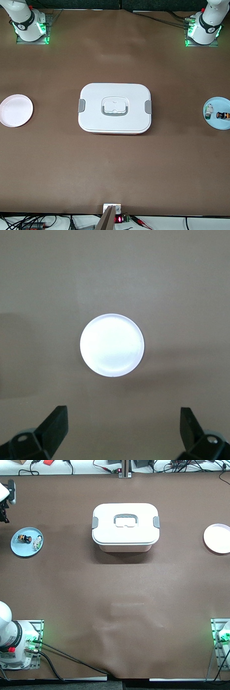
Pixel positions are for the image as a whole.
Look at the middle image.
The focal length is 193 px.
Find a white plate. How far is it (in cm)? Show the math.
Position in the image: (111, 345)
Endpoints: (80, 345), (144, 345)
Apparent span = 144 − 80 = 64 px
True span ≈ 18.6 cm
Distance = focal length × true span / apparent span = 193 × 18.6 / 64 = 56.1 cm
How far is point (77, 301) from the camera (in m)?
0.56
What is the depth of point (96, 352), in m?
0.57
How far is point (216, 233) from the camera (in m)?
0.54
